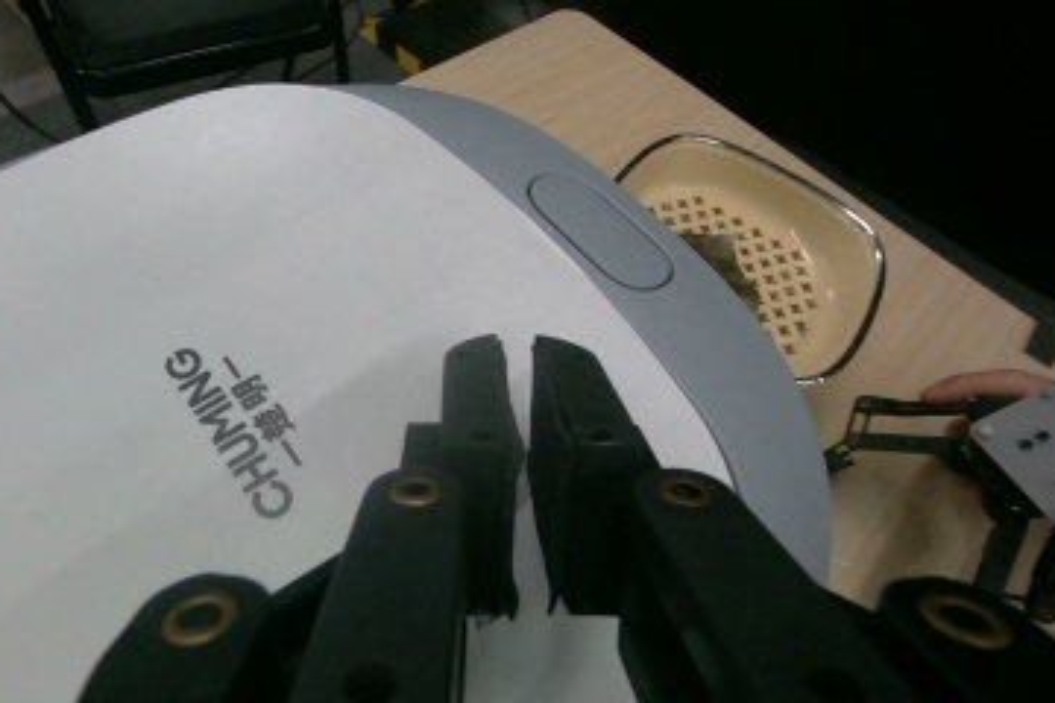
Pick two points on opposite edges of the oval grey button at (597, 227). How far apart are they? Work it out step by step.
Real size: about 4.0 cm
Endpoints: (542, 175), (659, 286)
Size in pixels = sqrt((659 - 542)^2 + (286 - 175)^2) = 161 px
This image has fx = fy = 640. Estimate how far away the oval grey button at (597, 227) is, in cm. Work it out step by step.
Distance from the camera = focal length * real size / size in pixels = 640 * 4.0 / 161 = 15.9 cm
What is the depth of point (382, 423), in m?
0.096
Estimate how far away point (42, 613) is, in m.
0.082
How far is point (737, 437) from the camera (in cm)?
12.8
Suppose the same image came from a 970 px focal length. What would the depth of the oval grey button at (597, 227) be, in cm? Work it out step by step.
Distance from the camera = focal length * real size / size in pixels = 970 * 4.0 / 161 = 24.1 cm
